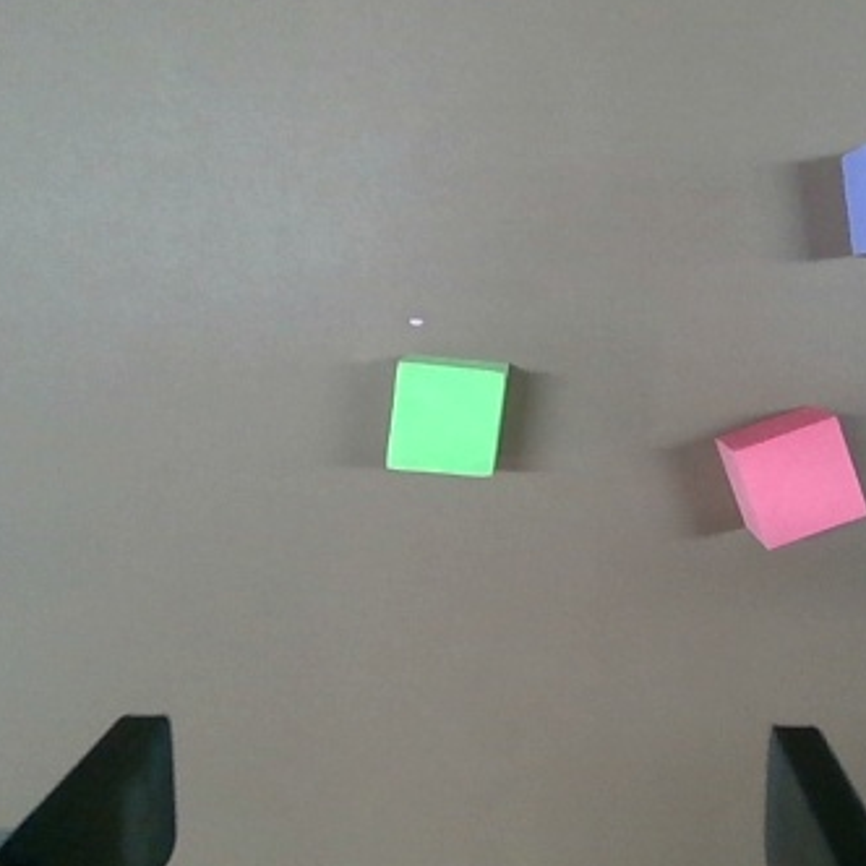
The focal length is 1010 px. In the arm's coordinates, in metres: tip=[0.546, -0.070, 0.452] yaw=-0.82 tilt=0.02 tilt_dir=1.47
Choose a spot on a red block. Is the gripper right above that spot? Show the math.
Red block: pixel (789, 481)
Going straight down, the gripper lands at: (532, 444)
Gap right in the image ≈ 0.143 m
Gap up in the image ≈ -0.016 m
Image right, in the arm's axes = (cos(yaw), sin(yaw)) = (cos(-0.82), sin(-0.82)) = (0.682, -0.731)
Image up, in the arm's axes = (-sin(yaw), cos(yaw)) = (0.731, 0.682)
Move = gap right · image right + gap up · image up = 0.143 · (0.682, -0.731) + (-0.016) · (0.731, 0.682) = (0.086, -0.115) m
Target = tip + move = (0.546, -0.070) + (0.086, -0.115) = (0.632, -0.185) m
Distance to move = √(0.086² + (-0.115)²) = 0.144 m
Lined up (within 0.02 m)? 0.144 ≥ 0.02, so no
